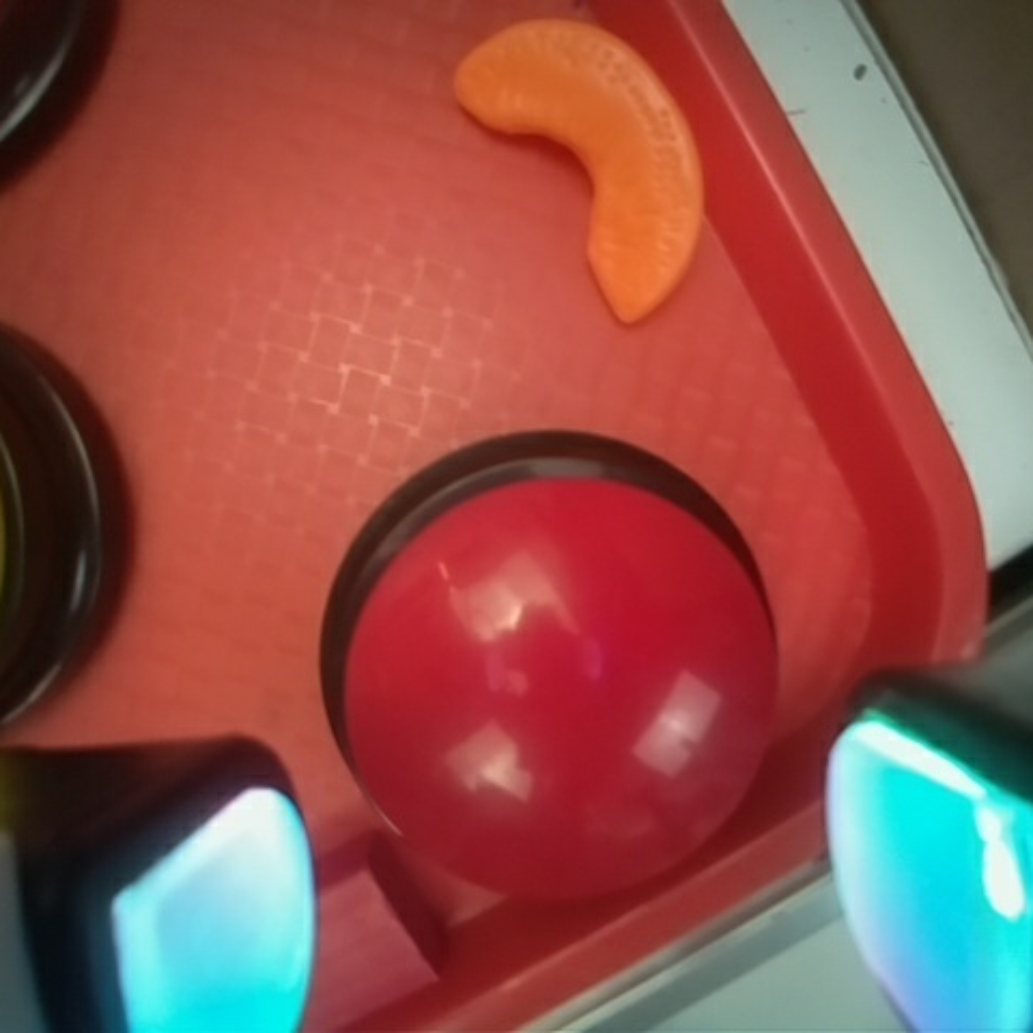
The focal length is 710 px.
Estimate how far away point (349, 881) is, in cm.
13.1
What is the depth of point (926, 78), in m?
0.157
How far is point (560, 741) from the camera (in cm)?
10.9
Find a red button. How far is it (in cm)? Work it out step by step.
Pixel: (554, 678)
Edge pixels: (343, 689), (773, 689)
Span in the image = 773 − 343 = 430 px
Real span ≈ 7.0 cm
Distance from the camera = focal length × real span ÷ span in the image = 710 × 7.0 ÷ 430 = 11.6 cm
